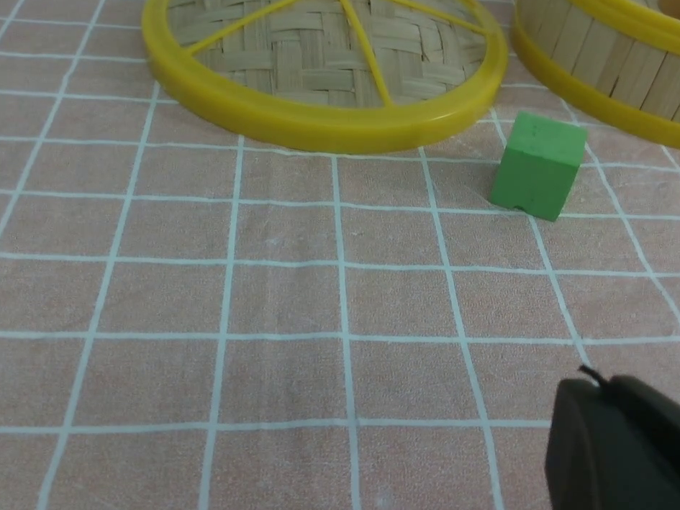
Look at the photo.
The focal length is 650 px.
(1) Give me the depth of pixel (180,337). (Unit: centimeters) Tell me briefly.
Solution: Roughly 24.8 centimeters.
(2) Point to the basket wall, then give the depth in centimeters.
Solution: (657,83), 36.4 centimeters
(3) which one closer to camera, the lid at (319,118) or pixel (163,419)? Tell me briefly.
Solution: Looks like pixel (163,419).
